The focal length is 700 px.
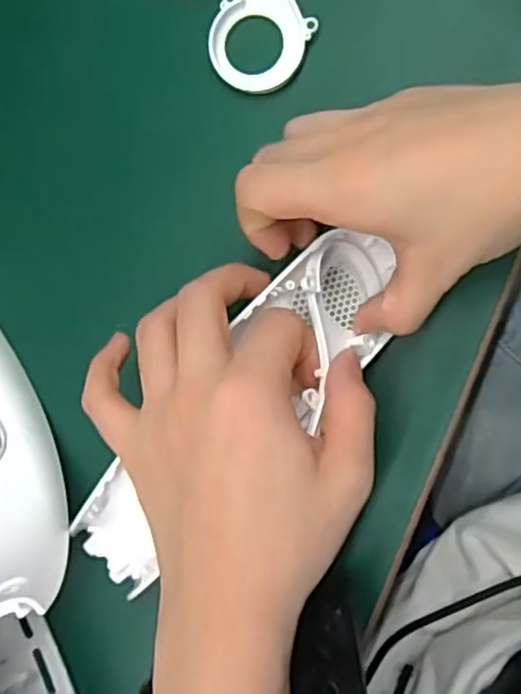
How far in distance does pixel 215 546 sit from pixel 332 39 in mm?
228

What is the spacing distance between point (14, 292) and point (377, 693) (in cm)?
31.4

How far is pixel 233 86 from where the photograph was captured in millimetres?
321

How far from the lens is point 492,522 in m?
0.429

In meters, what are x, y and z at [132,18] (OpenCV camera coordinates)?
(-0.063, -0.161, 0.337)

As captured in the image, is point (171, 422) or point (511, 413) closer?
point (171, 422)

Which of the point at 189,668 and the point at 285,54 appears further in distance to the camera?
the point at 285,54

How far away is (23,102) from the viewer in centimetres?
35.6

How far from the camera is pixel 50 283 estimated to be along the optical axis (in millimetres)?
354

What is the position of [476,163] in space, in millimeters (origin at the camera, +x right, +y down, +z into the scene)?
(76, -64, 239)

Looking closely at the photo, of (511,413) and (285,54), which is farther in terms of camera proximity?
(511,413)

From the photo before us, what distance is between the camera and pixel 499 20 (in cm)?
30.3

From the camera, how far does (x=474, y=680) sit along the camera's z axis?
38.6 cm

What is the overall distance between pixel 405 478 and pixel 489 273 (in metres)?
0.100

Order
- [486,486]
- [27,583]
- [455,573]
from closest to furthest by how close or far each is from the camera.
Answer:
[27,583]
[455,573]
[486,486]

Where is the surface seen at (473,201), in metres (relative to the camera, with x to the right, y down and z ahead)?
(0.076, -0.052, 0.242)

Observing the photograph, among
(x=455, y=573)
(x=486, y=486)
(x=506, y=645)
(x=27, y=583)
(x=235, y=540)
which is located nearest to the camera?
(x=235, y=540)

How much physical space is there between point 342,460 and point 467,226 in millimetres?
95

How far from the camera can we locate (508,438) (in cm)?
48.0

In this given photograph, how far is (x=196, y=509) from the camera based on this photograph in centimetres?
24.8

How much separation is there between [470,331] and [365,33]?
0.146 metres

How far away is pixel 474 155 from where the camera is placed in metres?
0.239

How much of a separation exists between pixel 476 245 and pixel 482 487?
0.949ft
